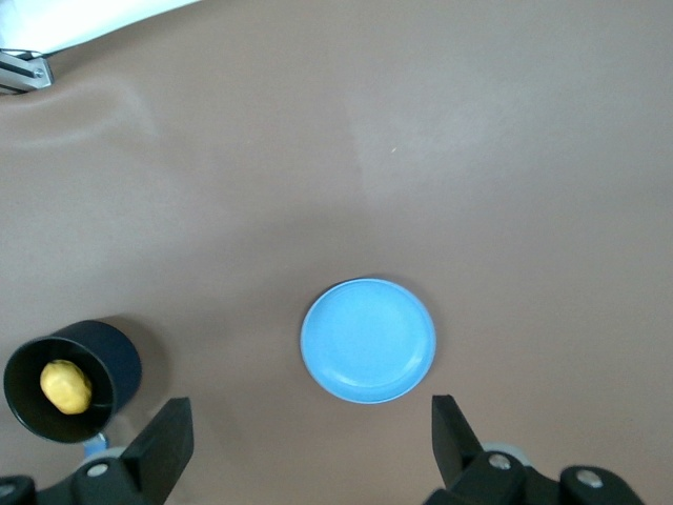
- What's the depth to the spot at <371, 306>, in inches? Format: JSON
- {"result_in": 24.5}
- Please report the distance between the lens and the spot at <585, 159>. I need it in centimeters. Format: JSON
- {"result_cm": 56.8}
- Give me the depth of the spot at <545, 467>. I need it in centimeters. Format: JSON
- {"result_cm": 65.9}
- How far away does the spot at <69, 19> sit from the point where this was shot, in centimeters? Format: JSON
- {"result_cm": 56.8}
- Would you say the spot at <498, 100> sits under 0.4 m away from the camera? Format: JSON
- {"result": false}
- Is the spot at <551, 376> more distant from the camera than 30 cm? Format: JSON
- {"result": true}
